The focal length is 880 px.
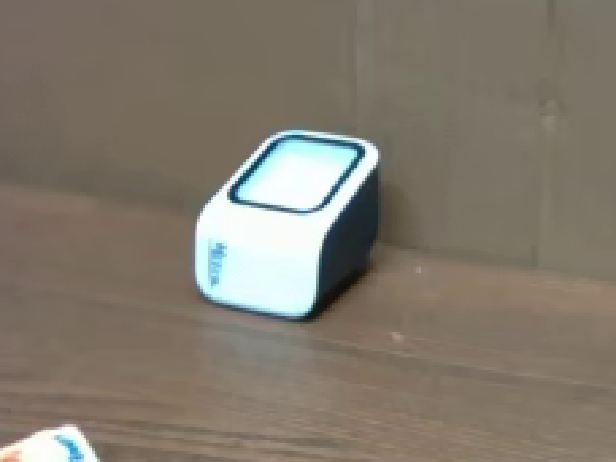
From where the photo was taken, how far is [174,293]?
2.029 ft

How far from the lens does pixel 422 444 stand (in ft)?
1.423

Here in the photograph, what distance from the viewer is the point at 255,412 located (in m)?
0.473

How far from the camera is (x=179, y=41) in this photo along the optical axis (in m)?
0.733

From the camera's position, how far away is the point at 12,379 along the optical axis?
0.525 meters

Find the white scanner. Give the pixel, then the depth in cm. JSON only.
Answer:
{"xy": [287, 222], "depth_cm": 56.6}

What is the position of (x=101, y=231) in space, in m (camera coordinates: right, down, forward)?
(-0.152, 0.002, 0.734)

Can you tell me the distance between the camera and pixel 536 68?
23.13 inches

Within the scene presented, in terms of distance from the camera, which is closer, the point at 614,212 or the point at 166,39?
the point at 614,212

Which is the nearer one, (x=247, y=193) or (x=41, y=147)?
(x=247, y=193)

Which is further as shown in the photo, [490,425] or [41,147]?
[41,147]

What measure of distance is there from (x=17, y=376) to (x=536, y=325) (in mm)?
301

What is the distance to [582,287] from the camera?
0.596 meters

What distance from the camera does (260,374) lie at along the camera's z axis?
0.513 m

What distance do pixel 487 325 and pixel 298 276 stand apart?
0.122m

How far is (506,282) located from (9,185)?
463mm

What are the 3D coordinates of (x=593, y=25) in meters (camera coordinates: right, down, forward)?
(0.185, -0.136, 0.559)

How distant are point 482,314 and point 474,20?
0.201 metres
